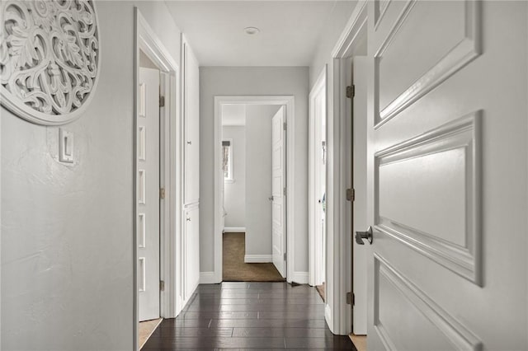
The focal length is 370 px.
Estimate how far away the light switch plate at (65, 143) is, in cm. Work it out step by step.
Edges: (66, 130), (66, 163)
Real span ≈ 11.5 cm
Apparent span = 163 - 130 = 33 px
Distance = focal length × real span / apparent span = 370 × 11.5 / 33 = 128.9 cm
